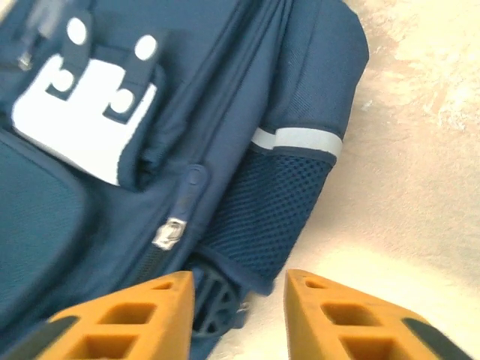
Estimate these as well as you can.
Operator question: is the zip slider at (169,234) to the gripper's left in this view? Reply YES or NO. YES.
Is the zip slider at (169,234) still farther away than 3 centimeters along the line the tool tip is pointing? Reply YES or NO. YES.
